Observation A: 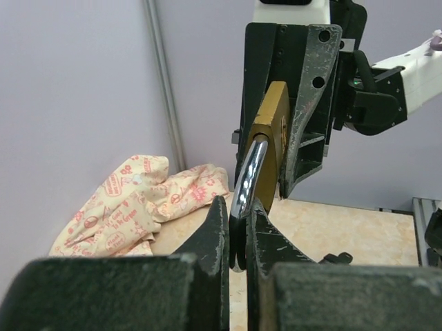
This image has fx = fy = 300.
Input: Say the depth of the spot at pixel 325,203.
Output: It's roughly 34.4 inches from the lens.
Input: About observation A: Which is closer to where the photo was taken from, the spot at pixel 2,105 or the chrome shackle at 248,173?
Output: The chrome shackle at 248,173, it seems.
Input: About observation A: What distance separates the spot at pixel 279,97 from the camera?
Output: The spot at pixel 279,97 sits about 6.0 inches away.
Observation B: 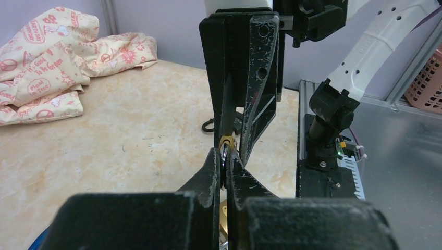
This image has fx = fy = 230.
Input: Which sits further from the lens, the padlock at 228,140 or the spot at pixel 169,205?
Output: The padlock at 228,140 is further away.
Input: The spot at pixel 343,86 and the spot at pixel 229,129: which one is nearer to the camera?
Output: Closer: the spot at pixel 229,129
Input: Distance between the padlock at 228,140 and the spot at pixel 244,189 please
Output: Looks like 2.9 inches.
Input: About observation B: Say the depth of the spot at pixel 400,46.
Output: About 25.6 inches from the camera.
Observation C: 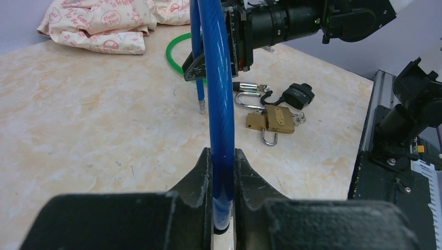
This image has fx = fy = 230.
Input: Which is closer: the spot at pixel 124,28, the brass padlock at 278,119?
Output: The brass padlock at 278,119 is nearer the lens.
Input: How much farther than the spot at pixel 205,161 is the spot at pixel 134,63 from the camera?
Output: The spot at pixel 134,63 is farther by 15.2 inches.
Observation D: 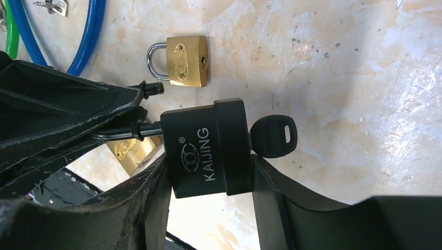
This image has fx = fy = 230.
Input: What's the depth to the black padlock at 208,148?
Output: The depth is 4.9 inches.
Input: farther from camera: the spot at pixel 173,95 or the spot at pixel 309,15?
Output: Looks like the spot at pixel 173,95.
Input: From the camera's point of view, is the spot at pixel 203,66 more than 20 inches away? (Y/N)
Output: N
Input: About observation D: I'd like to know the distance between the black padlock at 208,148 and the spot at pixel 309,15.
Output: Straight line: 3.8 inches.
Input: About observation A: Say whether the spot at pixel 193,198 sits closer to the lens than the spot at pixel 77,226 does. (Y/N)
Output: N
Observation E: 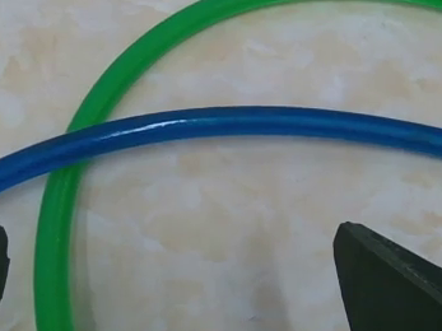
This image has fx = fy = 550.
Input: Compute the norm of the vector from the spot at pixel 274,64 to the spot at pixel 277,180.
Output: Straight line: 2.5 inches.
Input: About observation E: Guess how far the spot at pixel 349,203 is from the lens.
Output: That's 9.1 inches.
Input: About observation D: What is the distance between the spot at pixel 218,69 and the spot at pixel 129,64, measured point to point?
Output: ~3.9 inches
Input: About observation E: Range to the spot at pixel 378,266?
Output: The depth is 4.8 inches.
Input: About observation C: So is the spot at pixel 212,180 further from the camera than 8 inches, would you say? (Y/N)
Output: N
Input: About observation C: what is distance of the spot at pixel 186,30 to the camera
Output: 26.3 inches.
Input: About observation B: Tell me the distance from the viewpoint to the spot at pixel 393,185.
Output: I'd say 18.6 inches.
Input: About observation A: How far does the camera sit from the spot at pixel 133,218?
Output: It's 27.9 inches away.
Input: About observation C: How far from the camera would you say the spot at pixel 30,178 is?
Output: I'd say 11.5 inches.
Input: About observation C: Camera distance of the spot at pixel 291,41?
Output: The camera is 29.5 inches from the spot at pixel 291,41.
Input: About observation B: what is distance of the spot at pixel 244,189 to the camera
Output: The depth is 3.4 inches.
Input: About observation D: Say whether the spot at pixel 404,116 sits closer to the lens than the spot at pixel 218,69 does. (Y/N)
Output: Y
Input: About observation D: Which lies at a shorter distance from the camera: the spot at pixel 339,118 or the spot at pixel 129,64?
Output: The nearer one is the spot at pixel 339,118.
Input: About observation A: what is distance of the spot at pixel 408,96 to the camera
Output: I'd say 11.9 inches.
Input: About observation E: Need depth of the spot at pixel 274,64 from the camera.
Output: I'd say 10.5 inches.
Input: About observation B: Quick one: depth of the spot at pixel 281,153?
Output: Somewhere near 20.3 inches.
